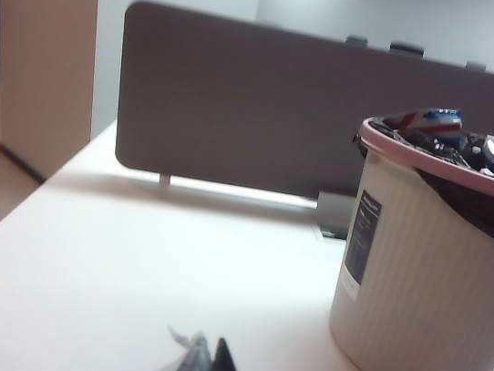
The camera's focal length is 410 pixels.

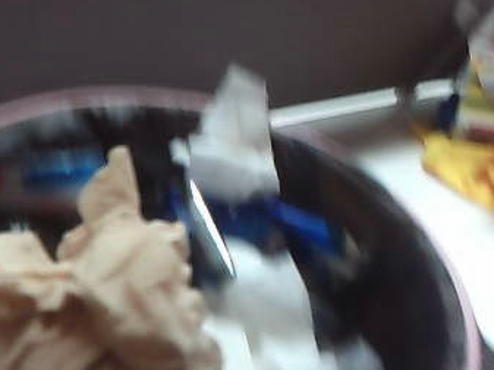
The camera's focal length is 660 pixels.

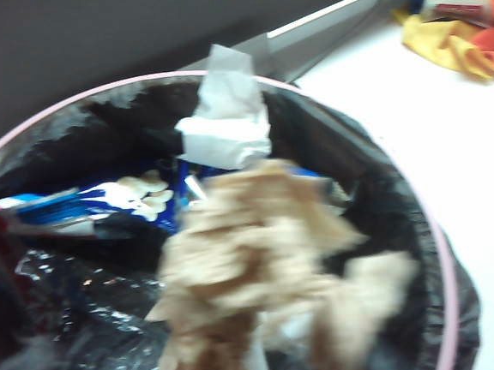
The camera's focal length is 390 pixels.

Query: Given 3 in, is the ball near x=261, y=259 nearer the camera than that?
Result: no
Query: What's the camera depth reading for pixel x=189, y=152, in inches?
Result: about 8.4 in
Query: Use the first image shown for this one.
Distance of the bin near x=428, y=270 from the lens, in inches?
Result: about 15.3 in
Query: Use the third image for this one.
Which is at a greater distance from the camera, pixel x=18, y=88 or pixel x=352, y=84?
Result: pixel x=352, y=84
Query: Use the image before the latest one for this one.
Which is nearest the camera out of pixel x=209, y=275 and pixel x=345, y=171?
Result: pixel x=209, y=275
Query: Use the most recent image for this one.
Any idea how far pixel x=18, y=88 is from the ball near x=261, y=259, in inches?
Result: about 18.9 in
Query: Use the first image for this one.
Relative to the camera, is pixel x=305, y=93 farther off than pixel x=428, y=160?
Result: yes
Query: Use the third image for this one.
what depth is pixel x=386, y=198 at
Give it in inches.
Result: about 8.1 in
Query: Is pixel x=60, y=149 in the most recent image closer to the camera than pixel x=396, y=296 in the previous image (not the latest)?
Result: yes
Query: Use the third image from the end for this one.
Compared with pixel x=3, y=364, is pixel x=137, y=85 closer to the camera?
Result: no
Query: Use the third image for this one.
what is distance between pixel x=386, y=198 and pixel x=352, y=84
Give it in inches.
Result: about 18.5 in
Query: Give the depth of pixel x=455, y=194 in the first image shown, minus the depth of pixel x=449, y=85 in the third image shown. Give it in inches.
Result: -11.1 in
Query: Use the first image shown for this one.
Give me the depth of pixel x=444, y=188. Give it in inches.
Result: about 13.8 in
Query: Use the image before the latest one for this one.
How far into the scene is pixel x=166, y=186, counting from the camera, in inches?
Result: about 13.6 in
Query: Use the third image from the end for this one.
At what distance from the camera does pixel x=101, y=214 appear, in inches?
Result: about 27.2 in
